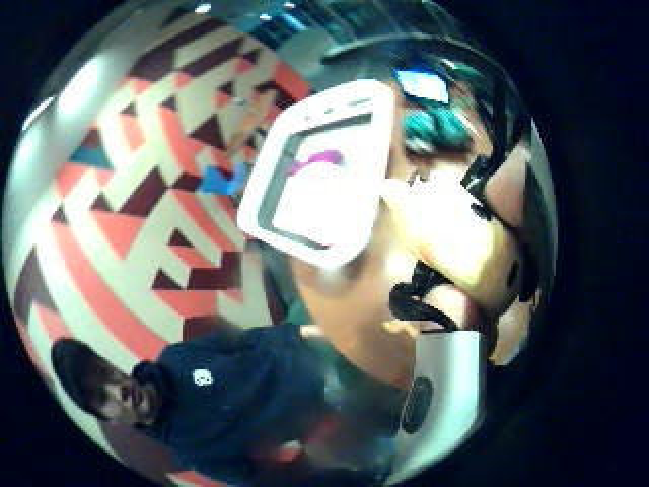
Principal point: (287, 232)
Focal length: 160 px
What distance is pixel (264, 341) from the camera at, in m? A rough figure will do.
approx. 0.47 metres

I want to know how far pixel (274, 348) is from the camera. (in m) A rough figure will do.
approx. 0.45 metres

